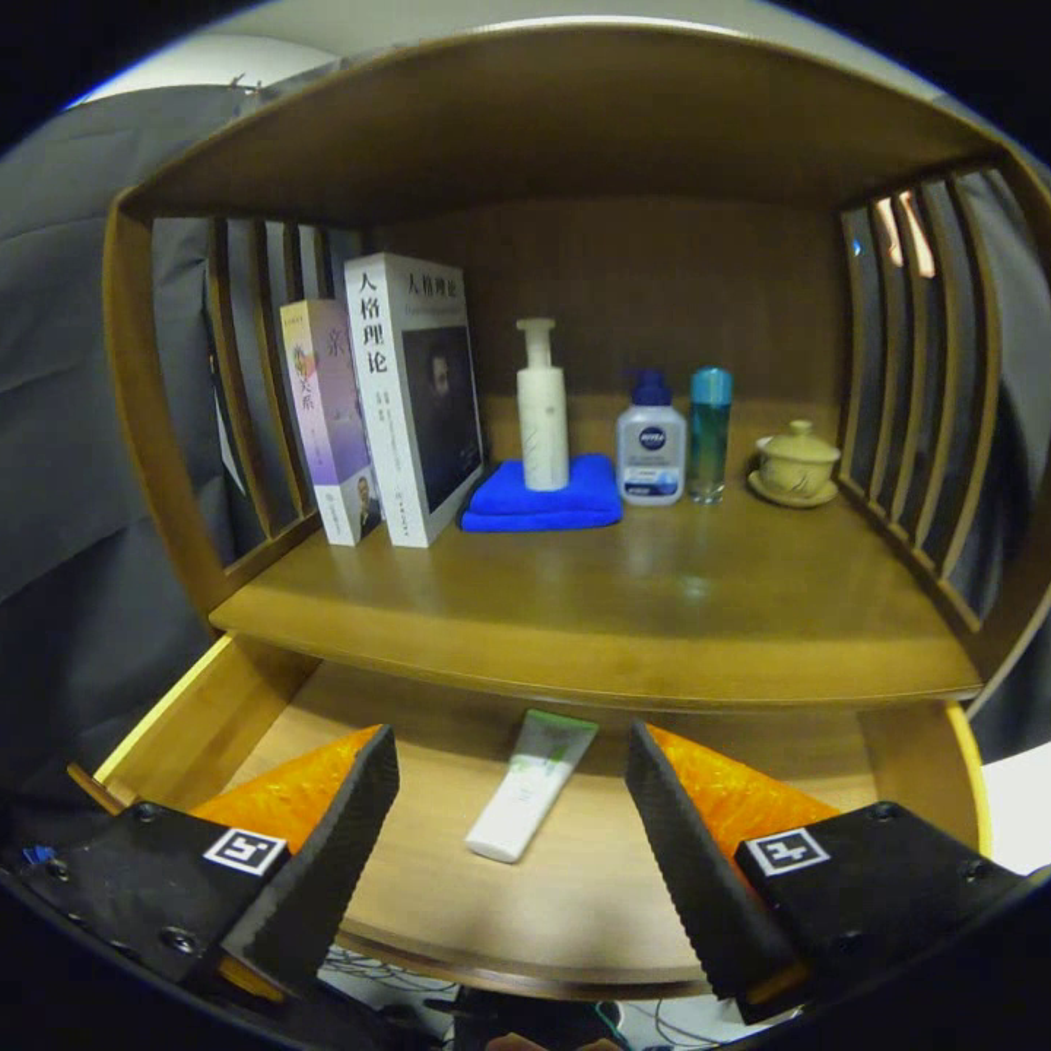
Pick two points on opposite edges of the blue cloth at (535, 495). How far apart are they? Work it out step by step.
Physical span ≈ 12.8 cm
Opposite edges: (470, 502), (616, 488)
Apparent span = √((616 − 470)² + (502 − 488)²) = 147 px
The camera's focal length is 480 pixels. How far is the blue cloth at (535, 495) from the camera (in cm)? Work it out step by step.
Depth = focal length × physical span / apparent span = 480 × 12.8 / 147 = 41.8 cm
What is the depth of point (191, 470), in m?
0.714
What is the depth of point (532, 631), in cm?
27.9
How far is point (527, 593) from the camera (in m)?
0.317
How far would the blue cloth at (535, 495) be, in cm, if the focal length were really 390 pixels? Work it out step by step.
Depth = focal length × physical span / apparent span = 390 × 12.8 / 147 = 34.0 cm
